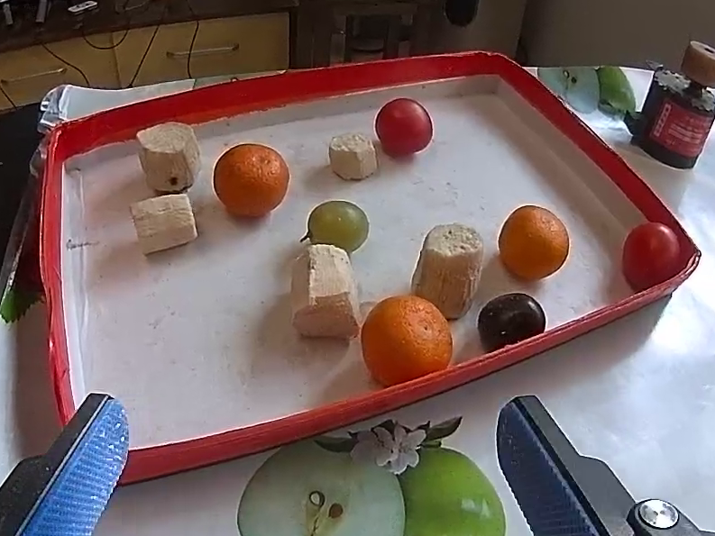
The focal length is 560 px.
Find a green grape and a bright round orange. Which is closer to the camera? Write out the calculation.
Green grape: at (337, 222), depth ≈ 24.9 cm
Bright round orange: at (407, 332), depth ≈ 19.7 cm
Compare the depths: 19.7 < 24.9
Answer: bright round orange
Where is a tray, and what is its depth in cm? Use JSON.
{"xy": [187, 332], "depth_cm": 22.8}
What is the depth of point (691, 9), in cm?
123.7
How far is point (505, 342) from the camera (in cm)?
21.4
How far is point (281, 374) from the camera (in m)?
0.22
